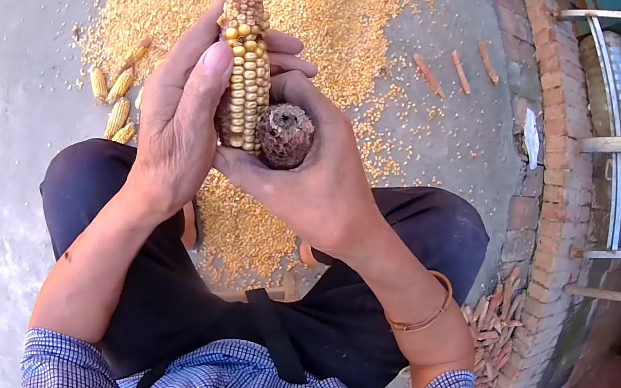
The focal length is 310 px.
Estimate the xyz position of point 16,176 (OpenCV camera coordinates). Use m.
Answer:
(-0.870, -0.060, 0.609)

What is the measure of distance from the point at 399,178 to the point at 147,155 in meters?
0.723

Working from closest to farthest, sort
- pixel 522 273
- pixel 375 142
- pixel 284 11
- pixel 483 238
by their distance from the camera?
pixel 483 238
pixel 284 11
pixel 375 142
pixel 522 273

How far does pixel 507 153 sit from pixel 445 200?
713 mm

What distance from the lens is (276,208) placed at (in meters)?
0.184

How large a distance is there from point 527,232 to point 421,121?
58.7 centimetres

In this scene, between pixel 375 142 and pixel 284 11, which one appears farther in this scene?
pixel 375 142

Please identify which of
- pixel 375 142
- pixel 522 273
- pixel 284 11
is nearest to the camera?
pixel 284 11

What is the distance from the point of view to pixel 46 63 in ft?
1.974

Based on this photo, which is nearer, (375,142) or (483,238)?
(483,238)

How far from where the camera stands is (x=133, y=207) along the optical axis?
0.567 ft

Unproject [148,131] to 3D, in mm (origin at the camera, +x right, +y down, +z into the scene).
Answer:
(-86, -34, 147)

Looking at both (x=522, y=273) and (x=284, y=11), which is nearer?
(x=284, y=11)

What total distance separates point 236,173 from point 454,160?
795 millimetres

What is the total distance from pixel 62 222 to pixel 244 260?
0.559 m

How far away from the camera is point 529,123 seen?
843mm

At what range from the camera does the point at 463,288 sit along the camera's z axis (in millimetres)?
325

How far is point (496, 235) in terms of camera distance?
0.855 m

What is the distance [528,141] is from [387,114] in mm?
553

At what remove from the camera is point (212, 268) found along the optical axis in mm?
746

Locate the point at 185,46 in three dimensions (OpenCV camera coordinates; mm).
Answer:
(-66, -83, 147)

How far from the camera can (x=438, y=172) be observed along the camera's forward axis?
0.814 metres

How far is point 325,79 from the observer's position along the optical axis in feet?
2.377
